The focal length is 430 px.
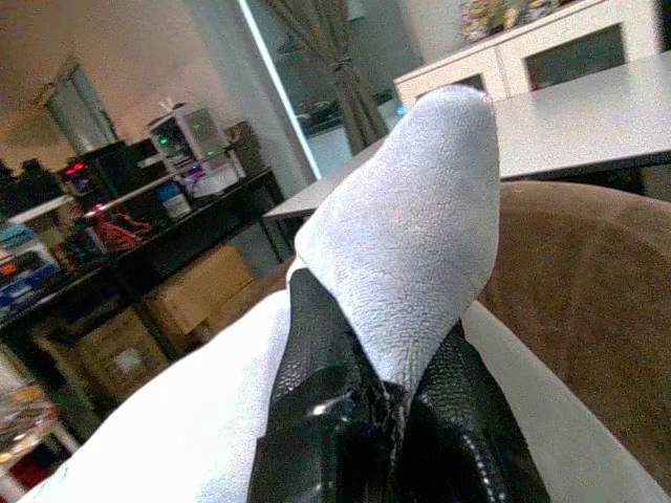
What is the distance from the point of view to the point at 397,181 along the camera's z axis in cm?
7.6

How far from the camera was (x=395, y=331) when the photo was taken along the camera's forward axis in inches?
2.45

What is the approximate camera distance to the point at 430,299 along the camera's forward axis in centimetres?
6.7

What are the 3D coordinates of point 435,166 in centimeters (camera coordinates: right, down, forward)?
(1.8, -1.5, 7.6)

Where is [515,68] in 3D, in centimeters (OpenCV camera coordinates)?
(50.7, -50.8, 119.4)

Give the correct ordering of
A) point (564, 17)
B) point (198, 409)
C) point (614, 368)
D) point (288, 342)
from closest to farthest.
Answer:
point (288, 342)
point (198, 409)
point (614, 368)
point (564, 17)

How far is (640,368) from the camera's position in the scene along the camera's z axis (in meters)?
0.440

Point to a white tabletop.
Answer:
(587, 116)

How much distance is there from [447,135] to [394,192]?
14 mm

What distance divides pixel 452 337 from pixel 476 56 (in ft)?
4.497

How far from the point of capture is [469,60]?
126.4 centimetres

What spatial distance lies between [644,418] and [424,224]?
1.645 ft

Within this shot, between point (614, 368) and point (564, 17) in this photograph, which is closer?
point (614, 368)

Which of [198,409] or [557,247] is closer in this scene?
[198,409]

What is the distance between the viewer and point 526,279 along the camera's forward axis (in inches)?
22.73

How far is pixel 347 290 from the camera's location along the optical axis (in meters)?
0.069

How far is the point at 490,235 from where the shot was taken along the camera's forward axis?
7.8 cm

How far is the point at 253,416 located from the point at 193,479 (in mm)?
17
